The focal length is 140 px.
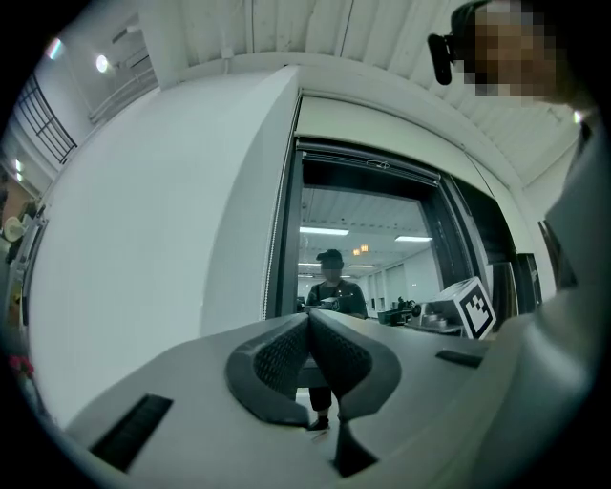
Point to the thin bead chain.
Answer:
(271, 249)

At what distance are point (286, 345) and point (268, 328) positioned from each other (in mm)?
15

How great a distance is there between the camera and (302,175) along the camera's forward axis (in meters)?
0.53

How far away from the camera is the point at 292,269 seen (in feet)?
1.22

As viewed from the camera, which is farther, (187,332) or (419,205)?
(419,205)

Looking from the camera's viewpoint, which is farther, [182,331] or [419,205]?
[419,205]

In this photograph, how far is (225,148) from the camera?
15.0 centimetres

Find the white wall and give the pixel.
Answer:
(154, 267)

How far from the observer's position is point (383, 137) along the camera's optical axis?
0.58 meters

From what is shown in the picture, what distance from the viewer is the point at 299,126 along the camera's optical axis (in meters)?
0.54

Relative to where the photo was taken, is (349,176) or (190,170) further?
(349,176)

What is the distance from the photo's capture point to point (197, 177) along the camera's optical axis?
0.13 m

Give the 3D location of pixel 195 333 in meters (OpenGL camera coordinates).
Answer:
(-0.079, -0.066, -0.078)

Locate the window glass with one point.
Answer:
[368, 257]

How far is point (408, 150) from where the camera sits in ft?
1.86

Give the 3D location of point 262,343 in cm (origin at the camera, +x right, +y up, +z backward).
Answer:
(-2.1, -4.9, -5.9)

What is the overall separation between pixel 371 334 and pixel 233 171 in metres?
0.18

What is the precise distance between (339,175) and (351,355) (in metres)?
0.68

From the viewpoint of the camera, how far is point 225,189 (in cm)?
12.5
